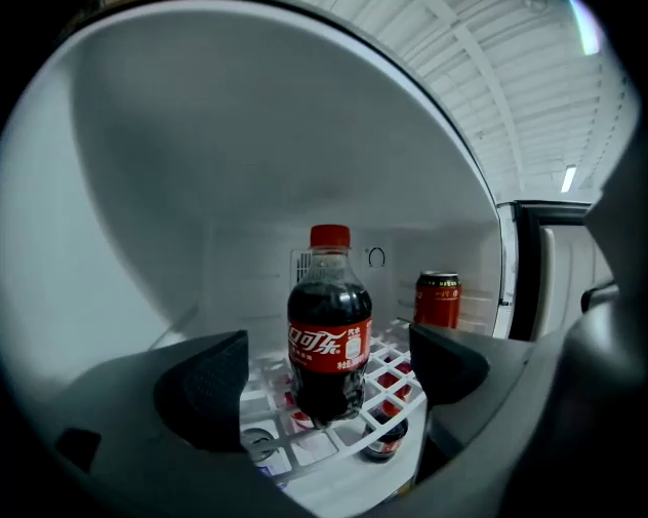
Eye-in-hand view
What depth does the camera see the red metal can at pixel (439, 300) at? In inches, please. 6.5 inches
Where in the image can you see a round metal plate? Not in view
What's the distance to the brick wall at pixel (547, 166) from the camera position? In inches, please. Not in the image
